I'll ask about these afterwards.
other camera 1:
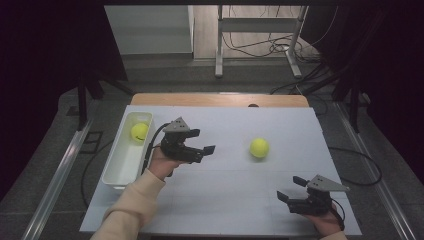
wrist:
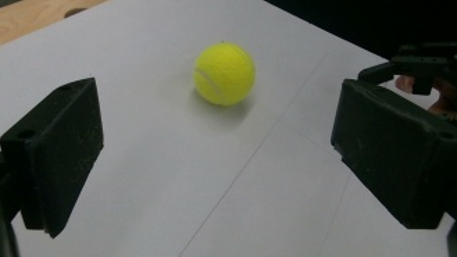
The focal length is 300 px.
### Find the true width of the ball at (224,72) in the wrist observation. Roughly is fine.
About 6 cm.

